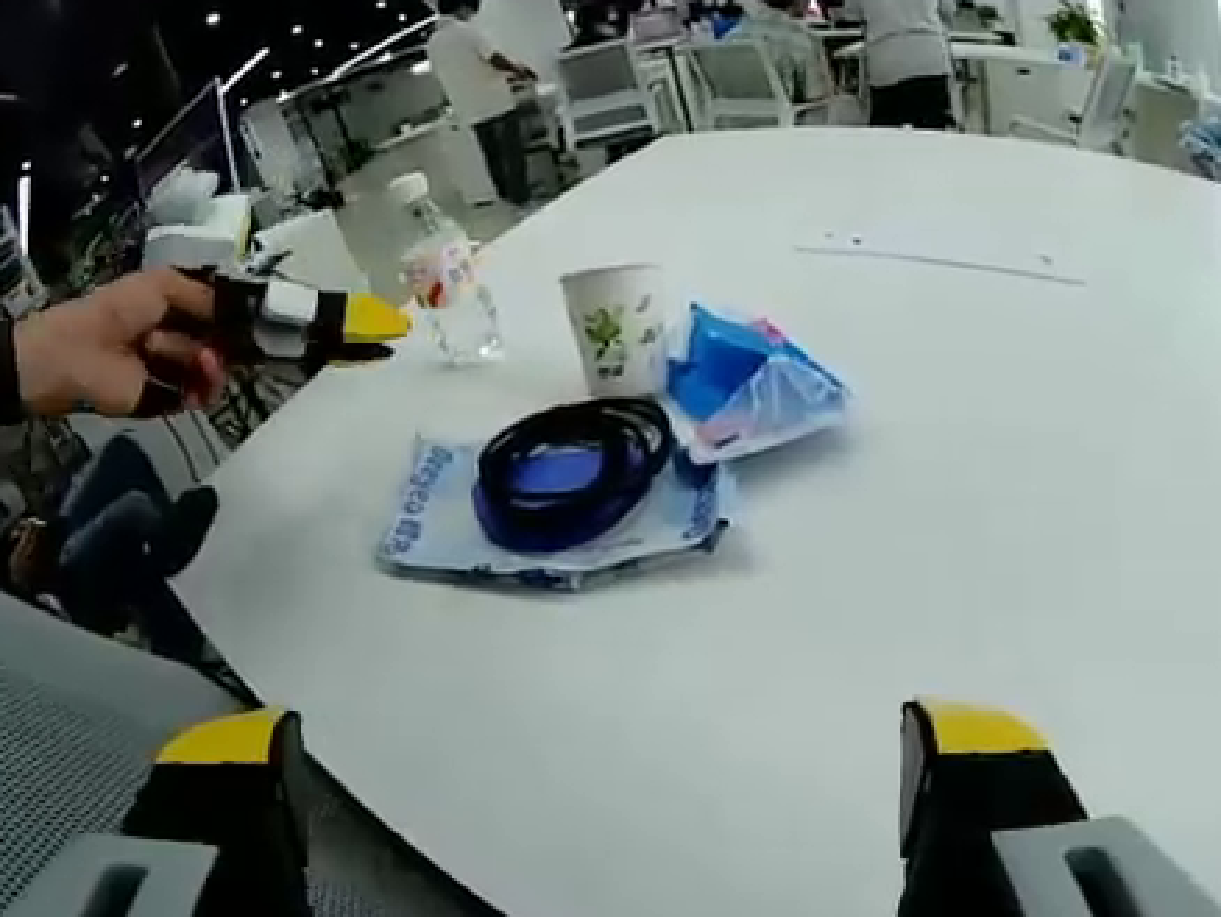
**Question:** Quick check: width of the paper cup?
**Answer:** ~2.1 inches

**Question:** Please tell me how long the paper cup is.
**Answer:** ~3.1 inches

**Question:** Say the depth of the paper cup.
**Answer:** ~13.4 inches

